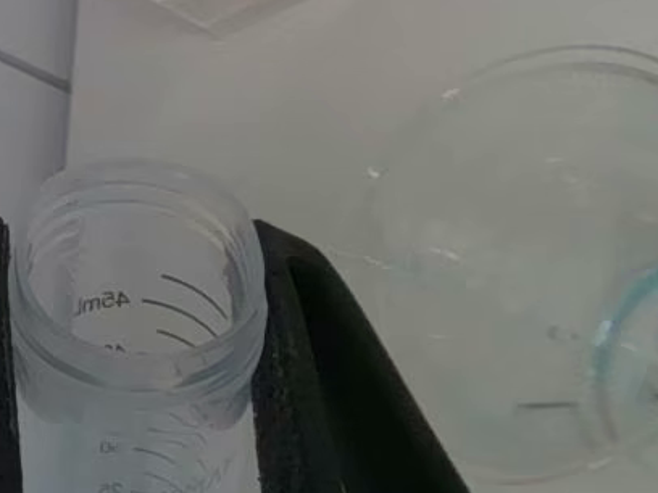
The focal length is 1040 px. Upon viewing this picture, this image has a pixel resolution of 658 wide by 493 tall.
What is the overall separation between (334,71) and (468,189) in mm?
126

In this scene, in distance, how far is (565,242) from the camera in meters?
0.29

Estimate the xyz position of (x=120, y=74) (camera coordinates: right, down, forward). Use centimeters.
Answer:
(-9.4, -7.8, 47.0)

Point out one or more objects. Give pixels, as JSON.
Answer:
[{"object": "clear test tube", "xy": [136, 451]}]

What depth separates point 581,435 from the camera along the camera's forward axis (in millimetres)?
293

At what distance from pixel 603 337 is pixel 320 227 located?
0.12 m

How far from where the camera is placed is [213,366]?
0.368 ft

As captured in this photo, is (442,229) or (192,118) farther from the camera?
(192,118)

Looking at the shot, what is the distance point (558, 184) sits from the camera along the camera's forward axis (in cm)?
28.4

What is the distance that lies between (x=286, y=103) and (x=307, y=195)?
40 mm

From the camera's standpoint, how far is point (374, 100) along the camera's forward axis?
0.38 metres

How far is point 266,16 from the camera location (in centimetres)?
41.8

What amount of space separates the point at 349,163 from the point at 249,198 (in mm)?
45

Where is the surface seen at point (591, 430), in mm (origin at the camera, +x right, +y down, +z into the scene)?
(64, 48, 291)

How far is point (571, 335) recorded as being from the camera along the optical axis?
0.29 metres

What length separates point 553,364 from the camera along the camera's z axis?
0.29 metres
